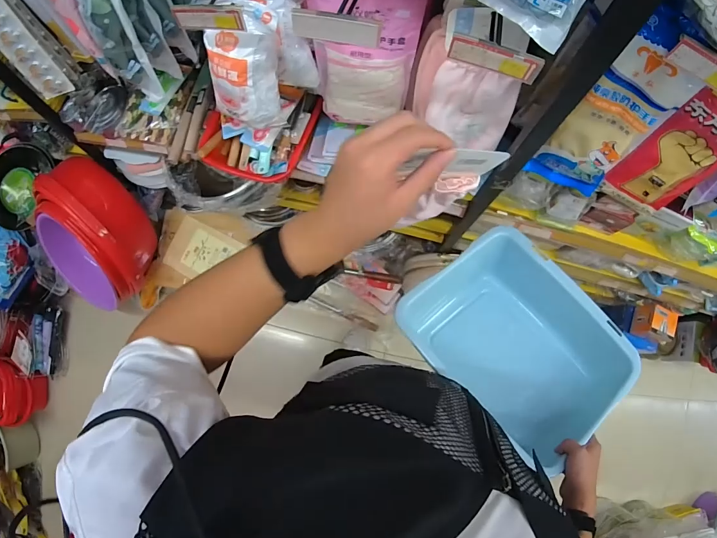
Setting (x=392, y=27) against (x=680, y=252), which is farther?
(x=680, y=252)

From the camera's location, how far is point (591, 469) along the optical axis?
17.45 inches

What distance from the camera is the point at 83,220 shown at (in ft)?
3.280

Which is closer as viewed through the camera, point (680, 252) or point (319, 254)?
point (319, 254)

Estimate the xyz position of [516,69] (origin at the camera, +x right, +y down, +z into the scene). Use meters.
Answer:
(0.165, -0.214, 0.357)

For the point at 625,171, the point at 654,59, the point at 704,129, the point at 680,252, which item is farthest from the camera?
the point at 680,252

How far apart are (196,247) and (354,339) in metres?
0.650

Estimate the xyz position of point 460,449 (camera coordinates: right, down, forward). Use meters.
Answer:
(0.078, 0.144, 0.283)

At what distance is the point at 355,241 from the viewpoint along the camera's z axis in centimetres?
32.4

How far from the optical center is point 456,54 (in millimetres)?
364

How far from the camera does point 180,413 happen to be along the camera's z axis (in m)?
0.208

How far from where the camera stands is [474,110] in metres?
0.571

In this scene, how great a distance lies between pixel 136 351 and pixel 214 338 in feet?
0.241

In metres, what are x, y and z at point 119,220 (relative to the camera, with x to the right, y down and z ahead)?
(-0.769, -0.148, 1.093)

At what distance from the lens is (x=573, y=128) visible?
0.488 metres

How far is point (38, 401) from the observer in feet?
3.908

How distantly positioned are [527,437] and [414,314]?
29.0cm

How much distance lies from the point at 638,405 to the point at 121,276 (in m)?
2.158

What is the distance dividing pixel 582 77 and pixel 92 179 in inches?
53.23

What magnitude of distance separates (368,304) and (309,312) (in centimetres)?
25.0

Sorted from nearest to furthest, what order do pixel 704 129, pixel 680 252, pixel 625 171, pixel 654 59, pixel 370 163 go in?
pixel 370 163 < pixel 654 59 < pixel 704 129 < pixel 625 171 < pixel 680 252

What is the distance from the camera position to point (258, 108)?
56.0 centimetres

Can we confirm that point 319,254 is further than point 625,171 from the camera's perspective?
No
